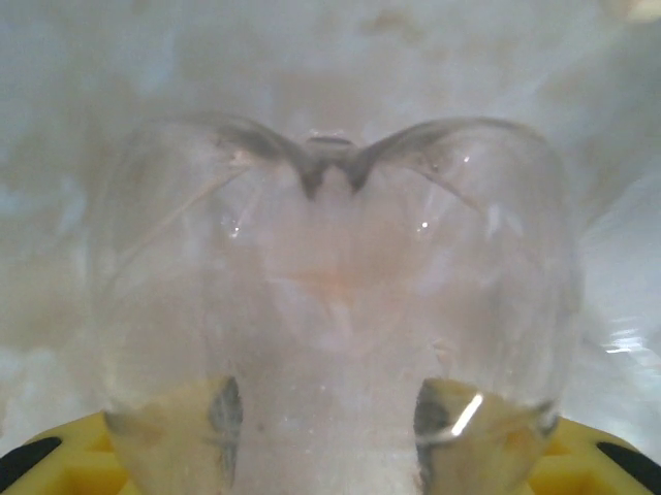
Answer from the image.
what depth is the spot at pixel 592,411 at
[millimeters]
183 mm.
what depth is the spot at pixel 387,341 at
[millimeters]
142 mm.
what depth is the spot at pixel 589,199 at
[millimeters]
184 mm.
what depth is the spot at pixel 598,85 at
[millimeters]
185 mm.
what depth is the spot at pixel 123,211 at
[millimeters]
135 mm.
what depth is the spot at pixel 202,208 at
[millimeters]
135 mm.
